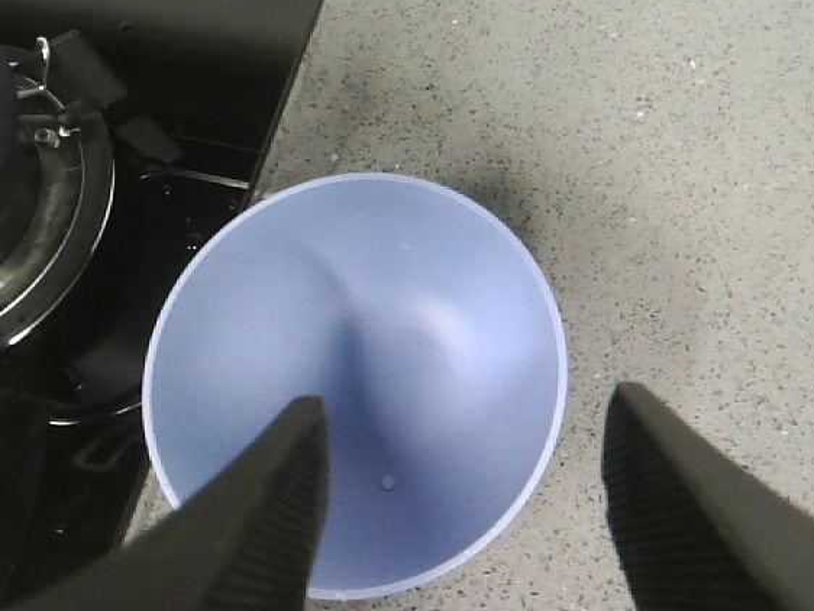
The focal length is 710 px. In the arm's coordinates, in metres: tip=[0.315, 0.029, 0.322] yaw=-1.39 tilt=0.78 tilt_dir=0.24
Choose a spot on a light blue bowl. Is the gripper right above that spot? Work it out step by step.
Light blue bowl: pixel (378, 293)
Where the gripper would land: (499, 503)
Offset right in the image ≈ -0.050 m
Offset up in the image ≈ 0.093 m
Image right, in the arm's axes = (cos(yaw), sin(yaw)) = (cos(-1.39), sin(-1.39)) = (0.180, -0.984)
Image up, in the arm's axes = (-sin(yaw), cos(yaw)) = (0.984, 0.180)
Move = offset right * image right + offset up * image up = -0.050 * (0.180, -0.984) + 0.093 * (0.984, 0.180) = (0.083, 0.066) m
Target = tip + move = (0.315, 0.029) + (0.083, 0.066) = (0.398, 0.095) m
Distance to move = sqrt(0.083^2 + 0.066^2) = 0.106 m
Lined up (within 0.02 m)? 0.106 >= 0.02, so no
